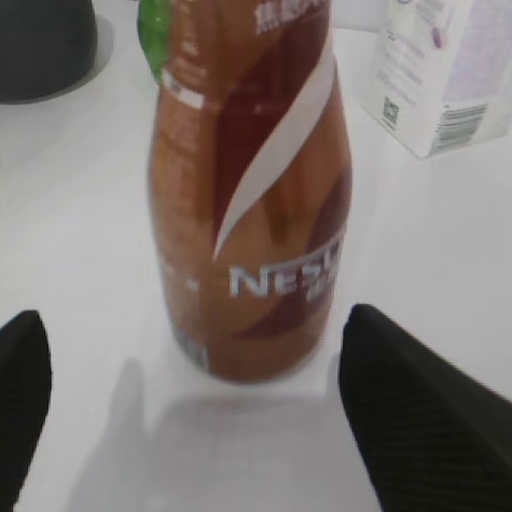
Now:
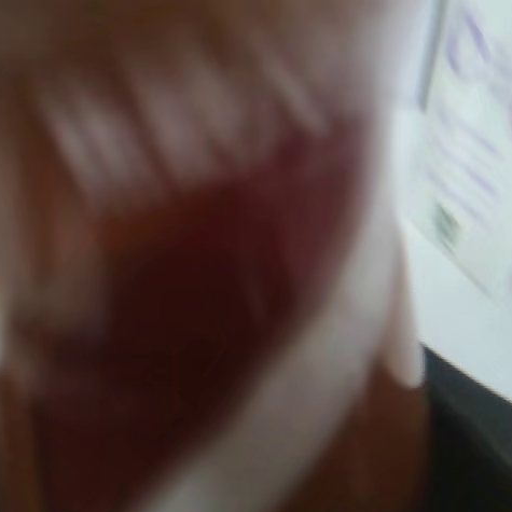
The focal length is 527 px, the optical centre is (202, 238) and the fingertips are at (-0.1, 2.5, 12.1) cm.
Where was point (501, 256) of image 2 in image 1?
[424, 127]
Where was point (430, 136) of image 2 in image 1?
[381, 47]
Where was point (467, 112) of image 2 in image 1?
[404, 28]
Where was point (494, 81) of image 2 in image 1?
[419, 3]
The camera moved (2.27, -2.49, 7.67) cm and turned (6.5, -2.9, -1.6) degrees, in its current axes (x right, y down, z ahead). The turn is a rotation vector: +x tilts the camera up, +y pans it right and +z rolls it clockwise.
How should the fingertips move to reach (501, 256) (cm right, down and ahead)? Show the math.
Match in image 1: (424, 127)
Lens distortion: small
Without the rotation = (424, 127) rotated by (-6.5, 2.9, 1.6) degrees = (454, 193)
Parallax in y = 193 - 256 = -63 px
Pixels from centre = 193 - 238 = -45 px
Depth = (focal length * move down - pixels from centre * move ahead) / parallax = (527 * (-2.49) - (-45) * 7.67) / (-63) = (-1312.23 - (-345.15)) / (-63) = -967.08 / (-63) = 15.4 cm
Right of the camera = (x - centre x) * depth / focal length = (501 - 202) * 15.4 / 527 = 8.7 cm
Down from the camera = (y - centre y) * depth / focal length = (256 - 238) * 15.4 / 527 = 0.5 cm
Offset = (right, down, depth) - fingertips = (8.7, 0.5, 15.4) - (-0.1, 2.5, 12.1) = (8.8, -2.0, 3.3) cm
Between the fingers? no
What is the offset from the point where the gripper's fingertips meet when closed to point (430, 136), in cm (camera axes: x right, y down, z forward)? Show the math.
Match in image 1: (381, 47)
Lens distortion: small, but the parallax is too slight for a reliable depth
Depth by eye: about 18.4 cm
Right of the camera = (x - centre x) * depth / focal length = (430 - 202) * 18.4 / 527 = 8.0 cm
Down from the camera = (y - centre y) * depth / focal length = (136 - 238) * 18.4 / 527 = -3.6 cm
Offset = (right, down, depth) - fingertips = (8.0, -3.6, 18.4) - (-0.1, 2.5, 12.1) = (8.1, -6.1, 6.3) cm
Between the fingers? no
